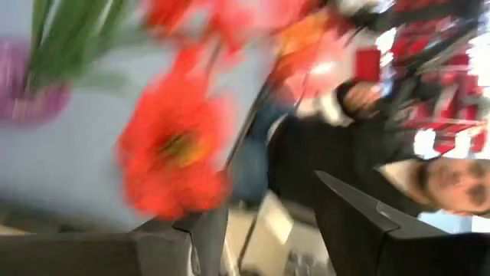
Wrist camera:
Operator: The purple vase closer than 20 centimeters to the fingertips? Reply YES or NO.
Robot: NO
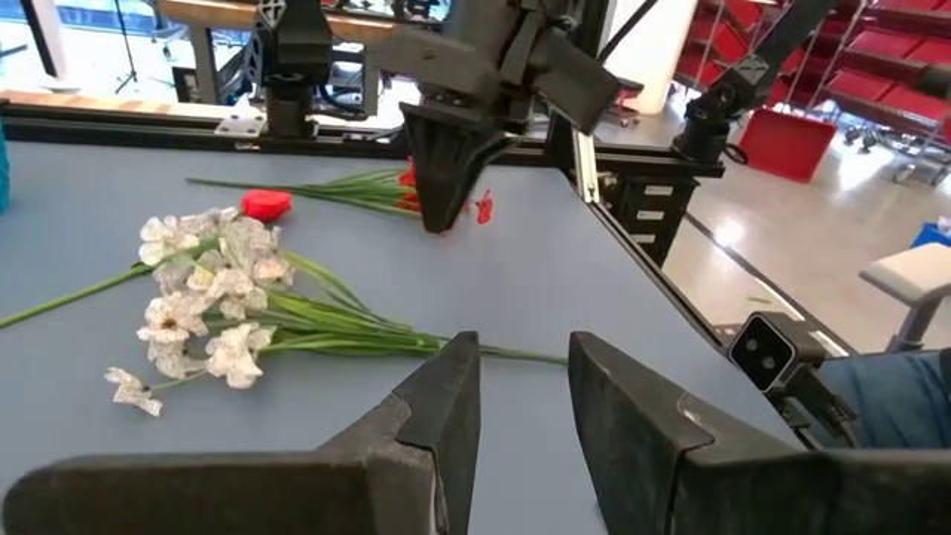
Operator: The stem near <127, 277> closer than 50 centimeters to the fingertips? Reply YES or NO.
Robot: YES
